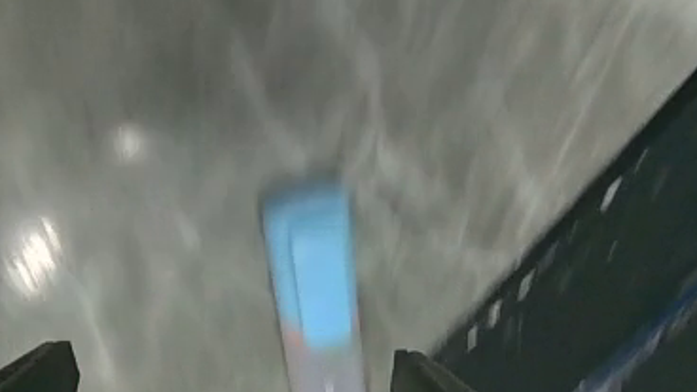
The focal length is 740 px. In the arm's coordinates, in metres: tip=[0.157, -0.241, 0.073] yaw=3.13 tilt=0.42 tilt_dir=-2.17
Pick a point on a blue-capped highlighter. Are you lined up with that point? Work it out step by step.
Blue-capped highlighter: pixel (309, 214)
Going straight down, the gripper lands at: (186, 221)
Offset right in the image ~ 0.032 m
Offset up in the image ~ 0.004 m
Image right, in the arm's axes = (cos(yaw), sin(yaw)) = (cos(3.13), sin(3.13)) = (-1.000, 0.012)
Image up, in the arm's axes = (-sin(yaw), cos(yaw)) = (-0.012, -1.000)
Move = offset right * image right + offset up * image up = 0.032 * (-1.000, 0.012) + 0.004 * (-0.012, -1.000) = (-0.032, -0.004) m
Target = tip + move = (0.157, -0.241) + (-0.032, -0.004) = (0.125, -0.245) m
Distance to move = sqrt((-0.032)**2 + (-0.004)**2) = 0.032 m
Lined up (within 0.02 m)? 0.032 >= 0.02, so no
